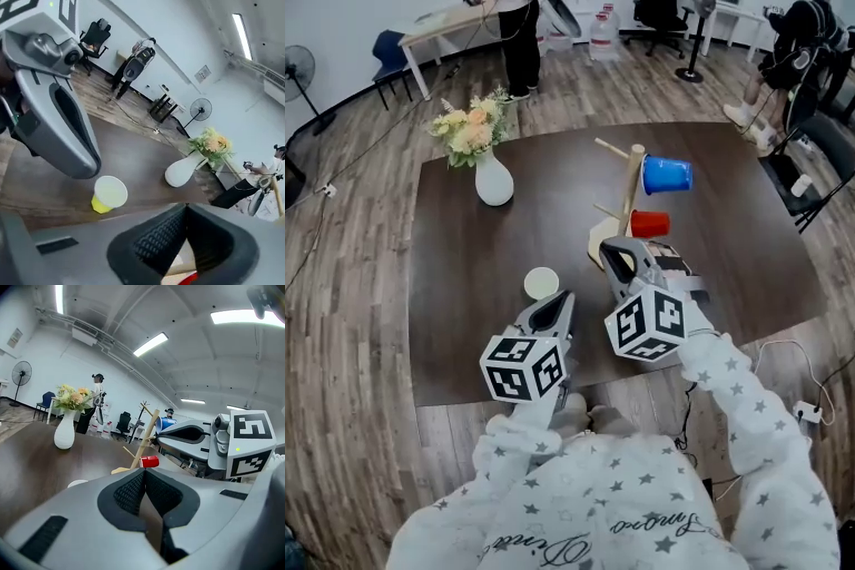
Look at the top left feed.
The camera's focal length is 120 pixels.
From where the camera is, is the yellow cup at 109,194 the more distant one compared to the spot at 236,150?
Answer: No.
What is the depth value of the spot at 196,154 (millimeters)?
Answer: 438 millimeters.
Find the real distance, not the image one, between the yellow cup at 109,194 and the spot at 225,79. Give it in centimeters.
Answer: 464.4 centimeters.
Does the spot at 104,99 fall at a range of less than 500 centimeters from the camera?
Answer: Yes.
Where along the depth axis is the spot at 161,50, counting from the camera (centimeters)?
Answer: 280.2 centimeters.
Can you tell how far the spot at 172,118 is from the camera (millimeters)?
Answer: 4227 millimeters.
